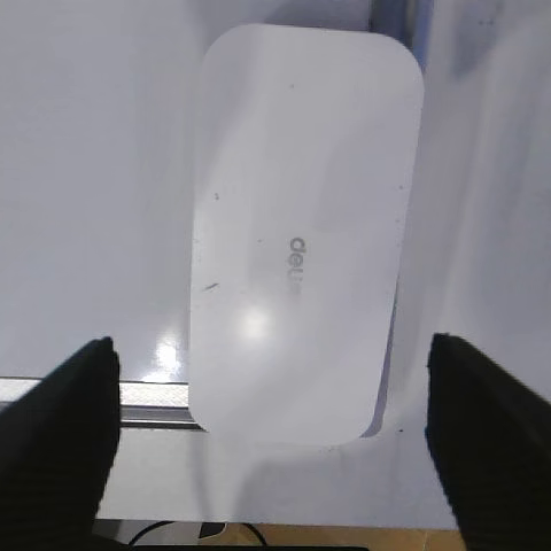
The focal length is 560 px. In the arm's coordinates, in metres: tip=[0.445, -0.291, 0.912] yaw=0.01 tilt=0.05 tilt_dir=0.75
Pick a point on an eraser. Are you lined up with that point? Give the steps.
Eraser: at (304, 230)
Spot straight below the gripper: (263, 275)
Offset right in the picture ≈ 0.012 m
Offset up in the picture ≈ 0.014 m
Picture right, in the arm's axes = (cos(yaw), sin(yaw)) = (cos(0.01), sin(0.01)) = (1.000, 0.010)
Picture up, in the arm's axes = (-sin(yaw), cos(yaw)) = (-0.010, 1.000)
Move = offset right × picture right + offset up × picture up = 0.012 × (1.000, 0.010) + 0.014 × (-0.010, 1.000) = (0.012, 0.014) m
Target = tip + move = (0.445, -0.291) + (0.012, 0.014) = (0.457, -0.277) m
Distance to move = √(0.012² + 0.014²) = 0.018 m
Lined up (within 0.02 m)? 0.018 < 0.02, so yes
